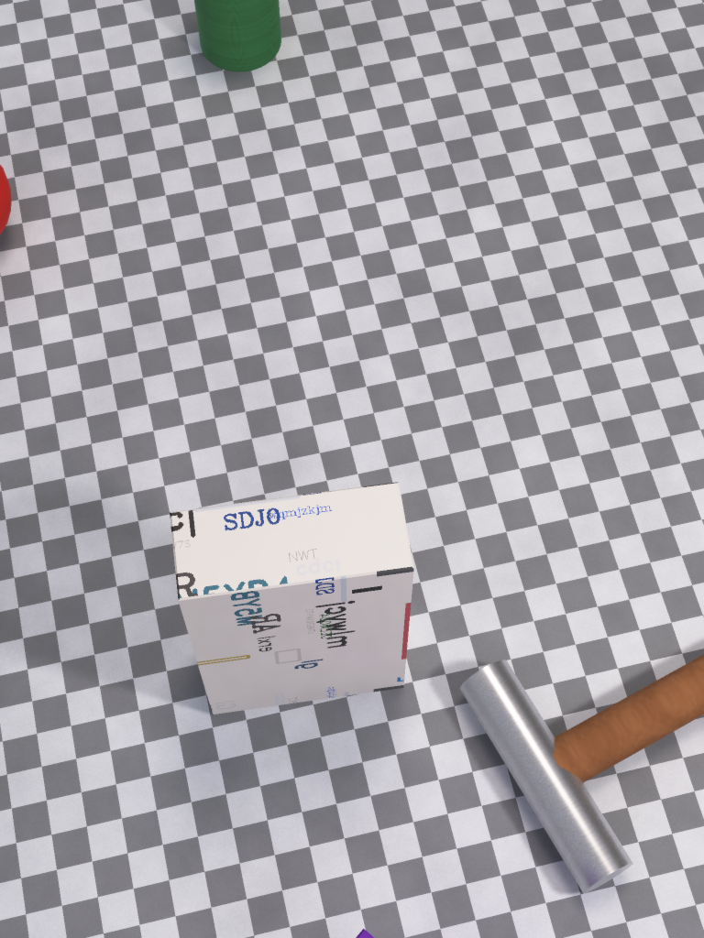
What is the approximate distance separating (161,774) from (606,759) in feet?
0.692

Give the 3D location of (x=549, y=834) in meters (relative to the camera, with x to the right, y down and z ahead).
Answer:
(0.091, 0.169, 0.684)

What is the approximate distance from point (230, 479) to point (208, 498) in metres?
0.016

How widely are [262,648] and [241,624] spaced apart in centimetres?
3.4

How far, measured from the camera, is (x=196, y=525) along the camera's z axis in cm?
59.9

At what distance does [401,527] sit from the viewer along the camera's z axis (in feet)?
1.962

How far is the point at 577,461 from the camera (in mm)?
784

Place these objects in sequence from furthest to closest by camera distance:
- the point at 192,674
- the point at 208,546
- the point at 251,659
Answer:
the point at 192,674, the point at 251,659, the point at 208,546

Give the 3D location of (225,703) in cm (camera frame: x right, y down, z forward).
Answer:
(-6.0, 11.2, 71.0)

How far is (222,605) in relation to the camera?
23.50 inches

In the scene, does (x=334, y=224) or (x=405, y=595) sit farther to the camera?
(x=334, y=224)

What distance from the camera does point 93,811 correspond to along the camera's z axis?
2.310ft

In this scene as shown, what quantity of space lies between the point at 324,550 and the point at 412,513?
183 mm

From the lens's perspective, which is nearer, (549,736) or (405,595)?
(405,595)

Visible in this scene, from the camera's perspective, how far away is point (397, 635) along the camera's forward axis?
65.9 cm

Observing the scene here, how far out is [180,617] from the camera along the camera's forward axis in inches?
29.40

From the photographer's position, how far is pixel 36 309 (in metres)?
0.828

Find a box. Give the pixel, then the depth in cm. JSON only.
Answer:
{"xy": [296, 595], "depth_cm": 59.9}
